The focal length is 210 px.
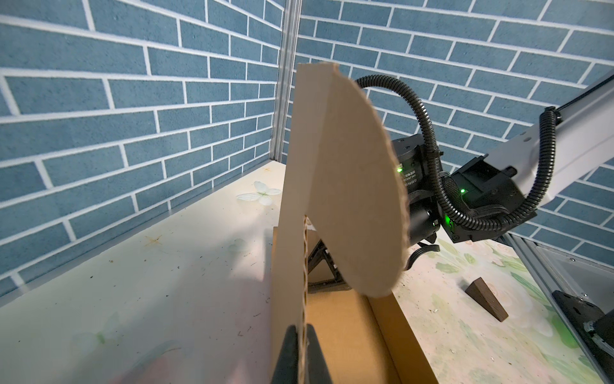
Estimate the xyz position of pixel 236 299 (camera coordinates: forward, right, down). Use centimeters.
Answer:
(29.6, -8.7, 12.0)

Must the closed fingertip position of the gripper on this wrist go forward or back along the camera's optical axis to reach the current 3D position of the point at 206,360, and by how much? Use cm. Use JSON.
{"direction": "forward", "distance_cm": 13.8}

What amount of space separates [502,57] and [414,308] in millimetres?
552

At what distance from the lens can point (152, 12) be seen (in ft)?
1.011

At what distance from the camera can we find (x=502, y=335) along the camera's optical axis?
331mm

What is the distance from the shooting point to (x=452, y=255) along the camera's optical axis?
472mm

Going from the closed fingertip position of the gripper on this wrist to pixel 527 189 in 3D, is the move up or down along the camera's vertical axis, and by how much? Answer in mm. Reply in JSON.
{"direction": "up", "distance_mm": 66}

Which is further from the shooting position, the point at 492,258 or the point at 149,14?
the point at 492,258

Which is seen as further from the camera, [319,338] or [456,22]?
[456,22]

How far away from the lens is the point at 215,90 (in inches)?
17.91

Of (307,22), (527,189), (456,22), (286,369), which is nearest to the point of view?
(286,369)

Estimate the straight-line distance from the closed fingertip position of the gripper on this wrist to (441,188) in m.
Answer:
0.196

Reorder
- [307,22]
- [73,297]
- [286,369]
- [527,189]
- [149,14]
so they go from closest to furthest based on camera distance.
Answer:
[286,369]
[527,189]
[73,297]
[149,14]
[307,22]

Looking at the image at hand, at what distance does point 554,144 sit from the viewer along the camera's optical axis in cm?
18.5

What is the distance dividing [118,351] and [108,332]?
28mm

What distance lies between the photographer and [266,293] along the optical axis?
1.023ft

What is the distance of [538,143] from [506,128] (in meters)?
0.423

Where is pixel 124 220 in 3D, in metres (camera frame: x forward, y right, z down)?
(0.365, -0.298, 0.022)

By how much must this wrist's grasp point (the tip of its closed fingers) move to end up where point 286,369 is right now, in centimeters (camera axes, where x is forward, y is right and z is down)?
(-2.8, -0.4, -0.2)

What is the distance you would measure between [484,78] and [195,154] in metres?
0.680

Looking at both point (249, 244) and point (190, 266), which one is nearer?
point (190, 266)

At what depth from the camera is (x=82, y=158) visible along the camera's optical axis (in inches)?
11.32

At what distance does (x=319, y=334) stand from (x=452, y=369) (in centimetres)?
17.5

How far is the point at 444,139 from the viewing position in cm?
57.9

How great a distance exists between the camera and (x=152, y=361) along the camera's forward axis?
0.223 m

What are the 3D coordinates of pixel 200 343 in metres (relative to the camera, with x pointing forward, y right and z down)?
(0.245, -0.113, 0.147)

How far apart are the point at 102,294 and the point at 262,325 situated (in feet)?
0.672
